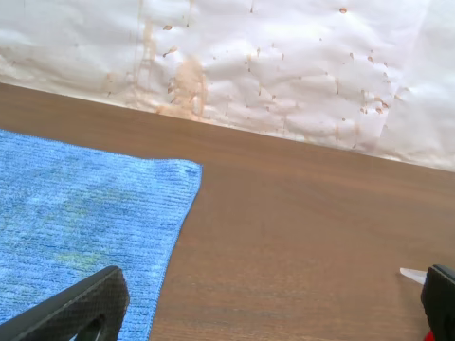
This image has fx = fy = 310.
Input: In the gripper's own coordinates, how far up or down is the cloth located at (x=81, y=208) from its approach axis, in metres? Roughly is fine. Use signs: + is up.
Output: -0.11
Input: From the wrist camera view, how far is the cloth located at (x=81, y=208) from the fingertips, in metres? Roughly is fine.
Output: 0.31
